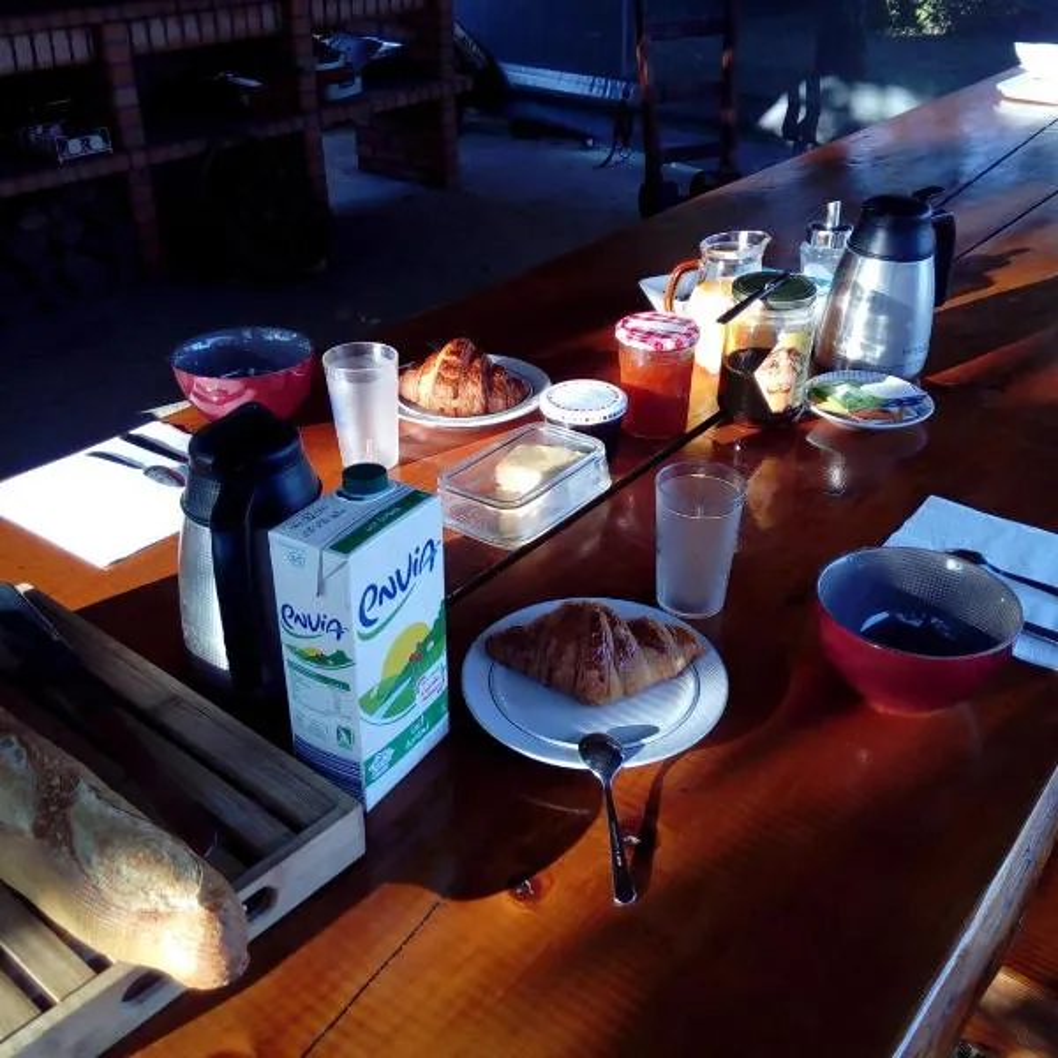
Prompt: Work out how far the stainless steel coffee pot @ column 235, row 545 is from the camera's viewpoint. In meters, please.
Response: Depth: 1.090 meters.

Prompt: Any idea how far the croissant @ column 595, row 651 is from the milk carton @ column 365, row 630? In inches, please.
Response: It comes to 7.8 inches.

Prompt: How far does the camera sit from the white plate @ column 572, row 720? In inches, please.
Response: Depth: 44.2 inches.

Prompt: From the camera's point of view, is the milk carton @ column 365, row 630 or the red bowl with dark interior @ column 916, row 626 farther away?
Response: The red bowl with dark interior is more distant.

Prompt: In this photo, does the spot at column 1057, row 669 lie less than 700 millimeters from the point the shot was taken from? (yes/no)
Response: no

